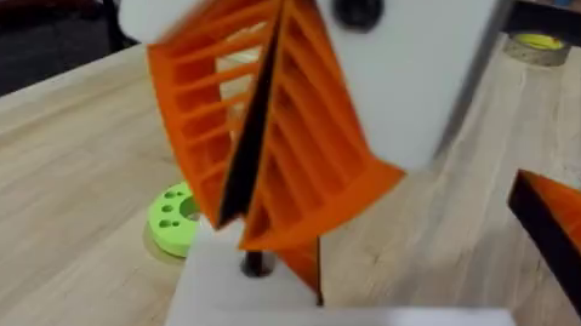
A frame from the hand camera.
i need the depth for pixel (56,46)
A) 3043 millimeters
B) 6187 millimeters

A

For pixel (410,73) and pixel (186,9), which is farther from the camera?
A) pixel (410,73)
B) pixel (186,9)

B

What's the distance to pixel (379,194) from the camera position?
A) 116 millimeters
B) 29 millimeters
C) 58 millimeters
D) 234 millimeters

A

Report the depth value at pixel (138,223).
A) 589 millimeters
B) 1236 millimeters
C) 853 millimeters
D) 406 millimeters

D

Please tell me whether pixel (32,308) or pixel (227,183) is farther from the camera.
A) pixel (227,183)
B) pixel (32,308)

B

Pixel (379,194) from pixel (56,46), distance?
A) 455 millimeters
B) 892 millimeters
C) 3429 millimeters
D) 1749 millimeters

C

